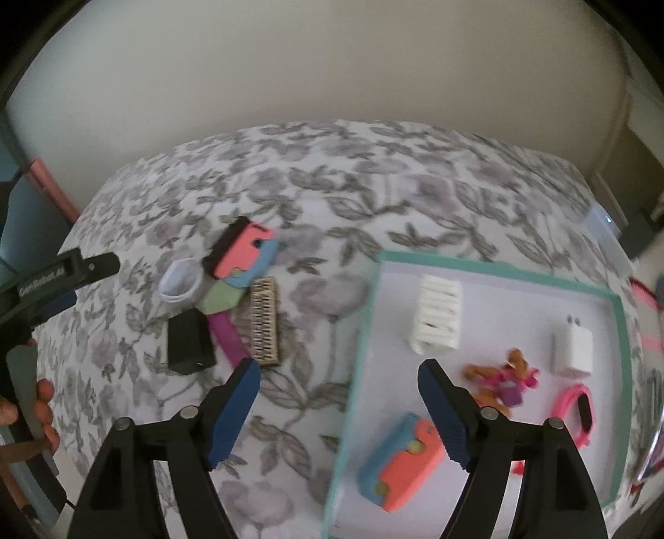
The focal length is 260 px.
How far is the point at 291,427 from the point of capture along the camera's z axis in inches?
7.09

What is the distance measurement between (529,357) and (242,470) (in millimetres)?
266

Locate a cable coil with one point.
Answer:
[183,282]

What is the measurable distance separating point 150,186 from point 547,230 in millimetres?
698

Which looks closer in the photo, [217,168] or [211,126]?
[217,168]

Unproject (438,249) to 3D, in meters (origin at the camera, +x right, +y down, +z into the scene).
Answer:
(0.101, -0.043, 0.239)

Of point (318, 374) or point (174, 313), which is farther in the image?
point (174, 313)

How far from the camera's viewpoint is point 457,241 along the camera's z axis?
0.241 meters

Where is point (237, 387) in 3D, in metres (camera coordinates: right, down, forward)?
(-0.037, 0.035, 0.085)

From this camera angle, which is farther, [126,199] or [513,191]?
[126,199]

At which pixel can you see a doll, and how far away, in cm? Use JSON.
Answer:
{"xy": [504, 382], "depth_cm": 14.1}

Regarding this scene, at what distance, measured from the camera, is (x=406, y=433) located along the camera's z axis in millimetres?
150

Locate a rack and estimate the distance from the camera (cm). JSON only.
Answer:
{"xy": [438, 317], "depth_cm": 15.7}

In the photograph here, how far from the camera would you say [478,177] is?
285mm

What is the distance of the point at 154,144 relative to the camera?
1.630 feet

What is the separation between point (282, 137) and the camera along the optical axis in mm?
387

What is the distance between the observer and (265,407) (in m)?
0.190

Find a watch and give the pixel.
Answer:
(583, 408)

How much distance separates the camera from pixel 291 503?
148 mm

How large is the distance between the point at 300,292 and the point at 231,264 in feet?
0.240

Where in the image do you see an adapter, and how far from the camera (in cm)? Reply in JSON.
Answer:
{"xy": [189, 342], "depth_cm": 19.4}

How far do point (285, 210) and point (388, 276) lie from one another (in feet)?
0.481

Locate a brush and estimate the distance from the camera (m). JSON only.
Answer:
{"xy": [264, 321], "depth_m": 0.210}
